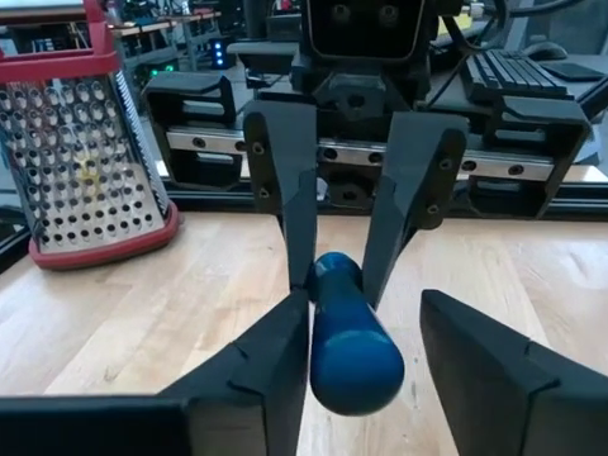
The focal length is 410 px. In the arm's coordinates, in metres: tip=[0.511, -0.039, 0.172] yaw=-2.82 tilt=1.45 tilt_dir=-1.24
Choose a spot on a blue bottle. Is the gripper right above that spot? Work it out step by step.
Blue bottle: at (352, 350)
Where the gripper would land: (363, 303)
Gap right in the image: about -0.004 m
Gap up in the image: about -0.027 m
Image right, in the arm's axes = (cos(yaw), sin(yaw)) = (cos(-2.82), sin(-2.82)) = (-0.949, -0.316)
Image up, in the arm's axes = (-sin(yaw), cos(yaw)) = (0.316, -0.949)
Move = gap right * image right + gap up * image up = -0.004 * (-0.949, -0.316) + (-0.027) * (0.316, -0.949) = (-0.005, 0.027) m
Goal = tip + move = (0.511, -0.039) + (-0.005, 0.027) = (0.506, -0.012) m
Distance to move = sqrt((-0.005)^2 + 0.027^2) = 0.027 m
Lined up (within 0.02 m)? 0.027 >= 0.02, so no
